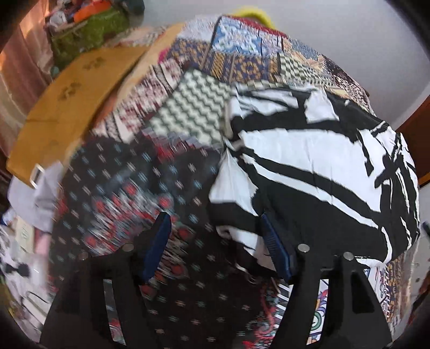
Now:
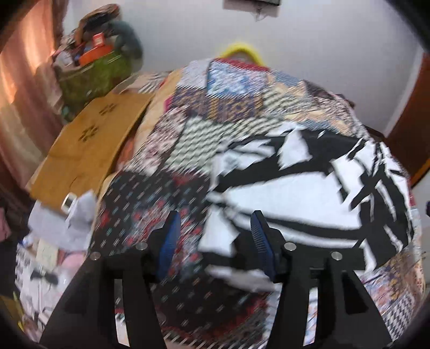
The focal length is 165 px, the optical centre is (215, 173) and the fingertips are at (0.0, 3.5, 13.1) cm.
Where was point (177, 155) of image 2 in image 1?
[166, 116]
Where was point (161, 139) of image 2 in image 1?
[148, 95]
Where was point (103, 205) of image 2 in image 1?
[61, 185]
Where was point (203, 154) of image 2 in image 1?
[201, 118]
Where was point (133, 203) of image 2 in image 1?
[96, 186]
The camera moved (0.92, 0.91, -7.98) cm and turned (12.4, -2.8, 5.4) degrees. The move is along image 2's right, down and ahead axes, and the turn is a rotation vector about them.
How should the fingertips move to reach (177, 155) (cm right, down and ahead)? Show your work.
Same point in image 1: (166, 116)
Lens distortion: small
Corrected for the turn = (166, 116) rotated by (-12.4, 2.8, -5.4) degrees = (173, 158)
Parallax in x = 173 − 177 = -4 px, too small to triangulate
Depth by eye ≈ 32.0 cm
Right of the camera ≈ -7.5 cm
Down from the camera ≈ -3.7 cm
From the fingertips = (right, down, depth) − fingertips = (-7.5, -3.7, 32.0) − (0.0, 3.5, 13.1) = (-7.5, -7.2, 18.9) cm
Between the fingers? no
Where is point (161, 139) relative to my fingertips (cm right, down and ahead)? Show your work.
Same point in image 1: (148, 95)
Lens distortion: too large to triangulate
Depth by eye ≈ 34.6 cm
Right of the camera ≈ -11.8 cm
Down from the camera ≈ -7.5 cm
From the fingertips = (right, down, depth) − fingertips = (-11.8, -7.5, 34.6) − (0.0, 3.5, 13.1) = (-11.8, -11.0, 21.5) cm
Between the fingers? no
